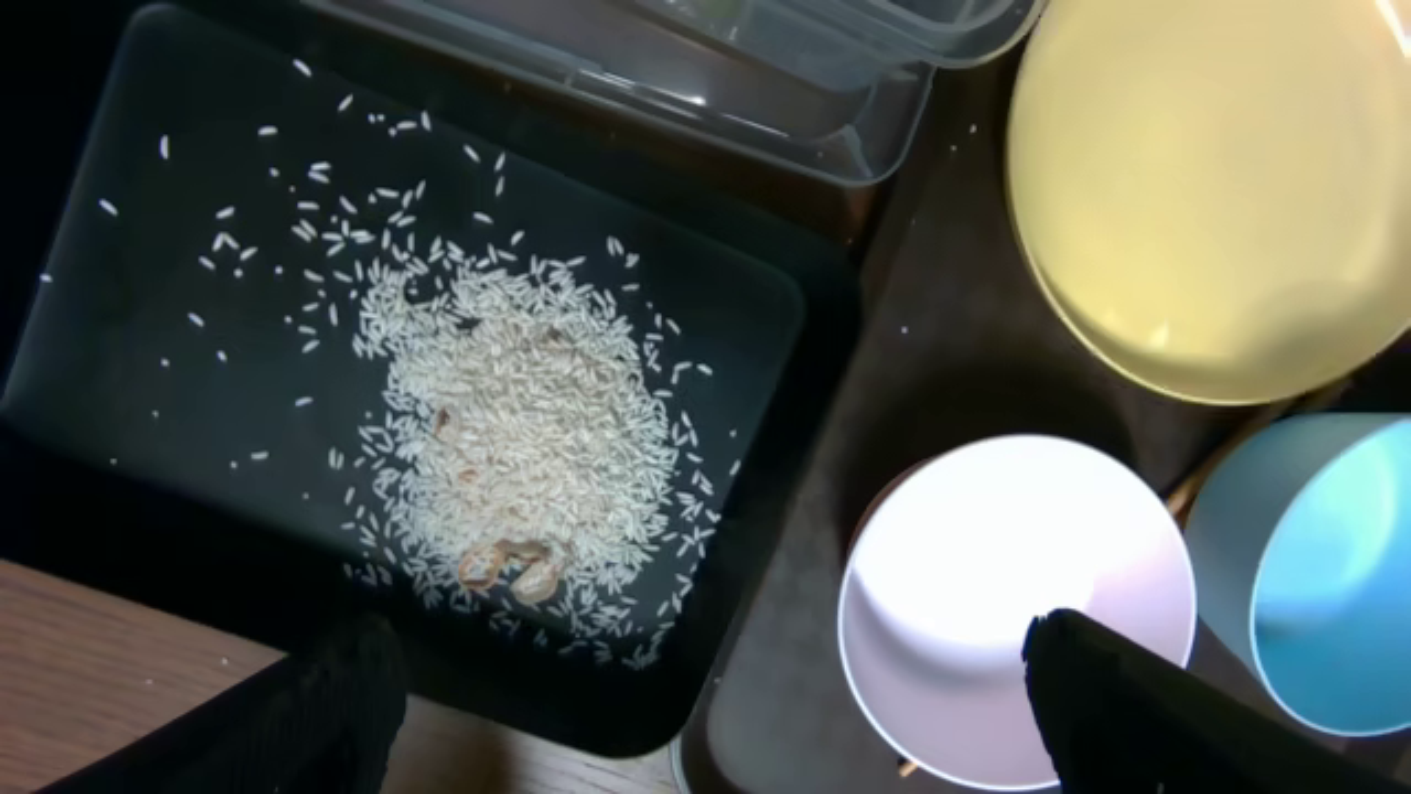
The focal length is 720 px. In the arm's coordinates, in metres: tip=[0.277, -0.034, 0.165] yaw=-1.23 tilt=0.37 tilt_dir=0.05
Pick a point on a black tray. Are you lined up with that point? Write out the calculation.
Black tray: pixel (192, 541)
Going straight down, the gripper lands at: (655, 440)
Gap right in the image ≈ -0.167 m
Gap up in the image ≈ -0.037 m
Image right, in the arm's axes = (cos(yaw), sin(yaw)) = (cos(-1.23), sin(-1.23)) = (0.334, -0.942)
Image up, in the arm's axes = (-sin(yaw), cos(yaw)) = (0.942, 0.334)
Move = gap right * image right + gap up * image up = -0.167 * (0.334, -0.942) + (-0.037) * (0.942, 0.334) = (-0.091, 0.145) m
New position = tip + move = (0.277, -0.034) + (-0.091, 0.145) = (0.186, 0.111) m
Length of the move = sqrt((-0.091)^2 + 0.145^2) = 0.171 m
Lined up (within 0.02 m)? 0.171 >= 0.02, so no
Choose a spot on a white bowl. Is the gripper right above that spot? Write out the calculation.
White bowl: pixel (1017, 530)
Going straight down, the gripper lands at: (655, 440)
Gap right in the image ≈ 0.139 m
Gap up in the image ≈ -0.035 m
Image right, in the arm's axes = (cos(yaw), sin(yaw)) = (cos(-1.23), sin(-1.23)) = (0.334, -0.942)
Image up, in the arm's axes = (-sin(yaw), cos(yaw)) = (0.942, 0.334)
Move = gap right * image right + gap up * image up = 0.139 * (0.334, -0.942) + (-0.035) * (0.942, 0.334) = (0.013, -0.143) m
New position = tip + move = (0.277, -0.034) + (0.013, -0.143) = (0.290, -0.177) m
Length of the move = sqrt(0.013^2 + (-0.143)^2) = 0.144 m
Lined up (within 0.02 m)? 0.144 >= 0.02, so no
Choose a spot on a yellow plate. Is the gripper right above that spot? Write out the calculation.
Yellow plate: pixel (1213, 111)
Going straight down, the gripper lands at: (655, 440)
Gap right in the image ≈ 0.209 m
Gap up in the image ≈ 0.126 m
Image right, in the arm's axes = (cos(yaw), sin(yaw)) = (cos(-1.23), sin(-1.23)) = (0.334, -0.942)
Image up, in the arm's axes = (-sin(yaw), cos(yaw)) = (0.942, 0.334)
Move = gap right * image right + gap up * image up = 0.209 * (0.334, -0.942) + 0.126 * (0.942, 0.334) = (0.188, -0.155) m
New position = tip + move = (0.277, -0.034) + (0.188, -0.155) = (0.465, -0.189) m
Length of the move = sqrt(0.188^2 + (-0.155)^2) = 0.244 m
Lined up (within 0.02 m)? 0.244 >= 0.02, so no
